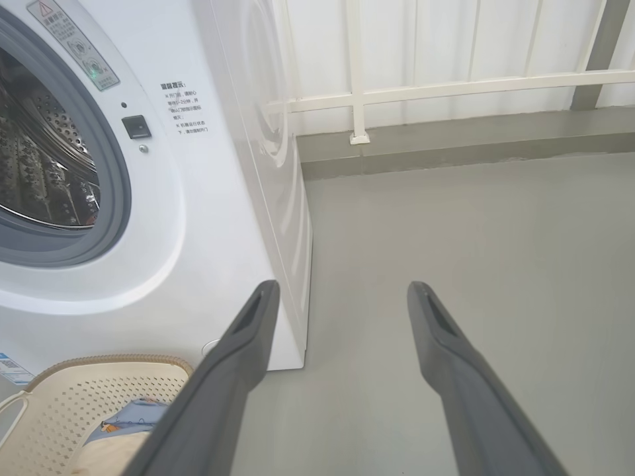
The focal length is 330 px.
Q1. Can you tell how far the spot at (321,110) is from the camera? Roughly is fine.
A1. Its depth is about 113cm.

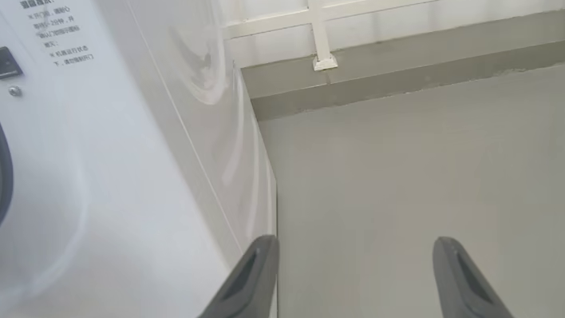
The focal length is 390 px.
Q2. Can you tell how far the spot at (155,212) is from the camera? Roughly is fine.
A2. Its depth is about 37cm.

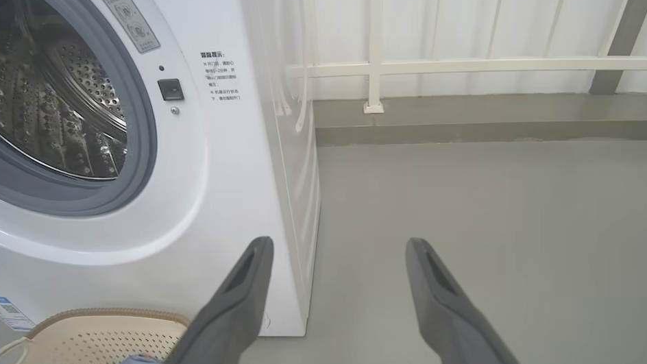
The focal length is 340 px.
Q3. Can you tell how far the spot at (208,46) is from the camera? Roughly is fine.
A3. Its depth is about 30cm.

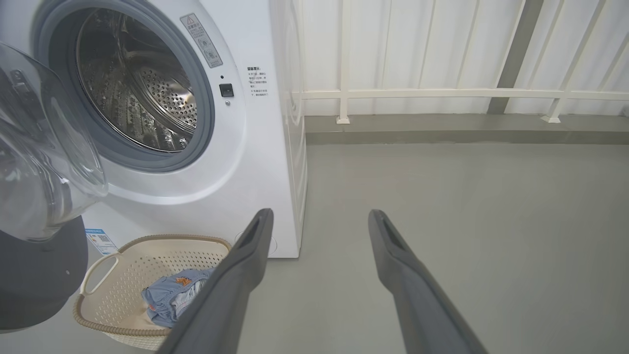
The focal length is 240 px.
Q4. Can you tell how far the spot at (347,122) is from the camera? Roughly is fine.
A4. Its depth is about 122cm.

